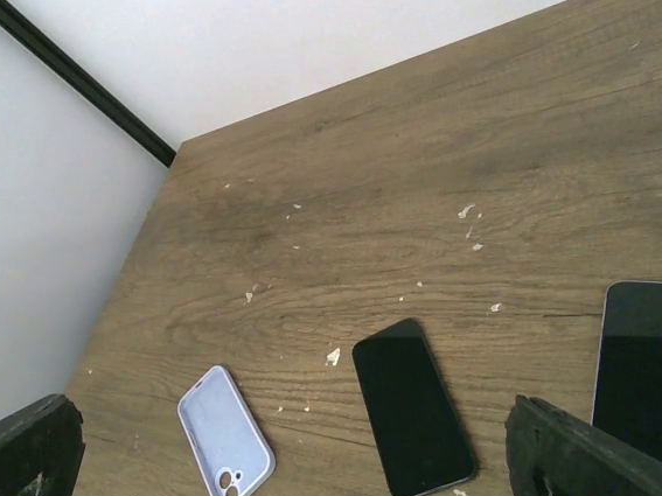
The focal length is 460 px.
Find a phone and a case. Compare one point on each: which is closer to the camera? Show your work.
Phone: pixel (426, 458), depth: about 35.2 cm
Case: pixel (235, 458), depth: about 46.6 cm
Compare the depths: 35.2 < 46.6
Closer: phone
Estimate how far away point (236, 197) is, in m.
0.724
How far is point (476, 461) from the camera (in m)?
0.337
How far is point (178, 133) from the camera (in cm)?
95.0
